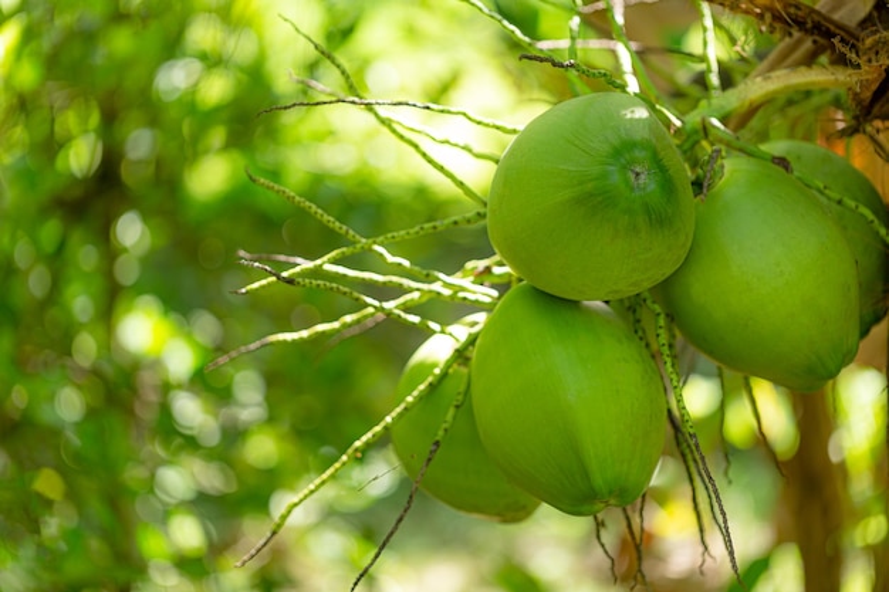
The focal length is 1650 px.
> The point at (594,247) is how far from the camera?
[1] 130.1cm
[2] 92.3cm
[1]
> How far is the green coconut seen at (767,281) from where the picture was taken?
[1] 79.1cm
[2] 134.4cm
[2]
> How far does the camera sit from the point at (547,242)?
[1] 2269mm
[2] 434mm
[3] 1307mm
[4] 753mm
[3]
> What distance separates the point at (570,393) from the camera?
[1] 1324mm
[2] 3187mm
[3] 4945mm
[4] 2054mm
[1]
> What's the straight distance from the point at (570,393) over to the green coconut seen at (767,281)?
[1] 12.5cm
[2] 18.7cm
[2]
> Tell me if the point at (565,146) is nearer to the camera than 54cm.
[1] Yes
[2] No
[2]
